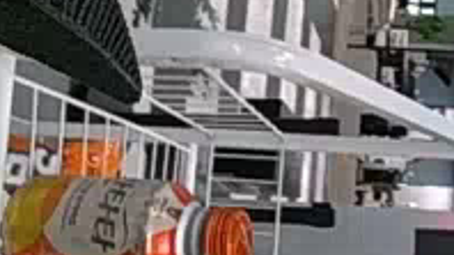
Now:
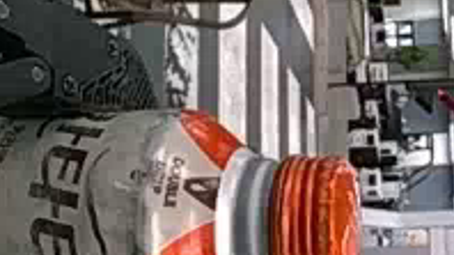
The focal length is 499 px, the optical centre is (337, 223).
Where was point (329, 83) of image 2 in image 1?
[348, 44]
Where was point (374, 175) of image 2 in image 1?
[383, 144]
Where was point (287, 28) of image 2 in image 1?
out of view
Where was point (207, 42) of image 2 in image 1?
out of view
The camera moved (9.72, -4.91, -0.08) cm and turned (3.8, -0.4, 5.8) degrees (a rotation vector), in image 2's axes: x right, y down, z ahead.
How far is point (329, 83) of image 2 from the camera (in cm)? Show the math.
In image 1: (348, 44)
Lens distortion: small
With the camera's turn undone = (348, 44) rotated by (-3.8, 0.4, -5.8) degrees = (335, 80)
Shift in x = 335 - 329 = 6 px, too small to triangulate
Depth ≈ 704.4 cm
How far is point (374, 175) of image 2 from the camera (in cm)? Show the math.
In image 1: (383, 144)
Lens distortion: small
With the camera's turn undone = (383, 144) rotated by (-3.8, 0.4, -5.8) degrees = (380, 173)
Shift in x = 380 - 374 = 6 px, too small to triangulate
Depth ≈ 935.4 cm
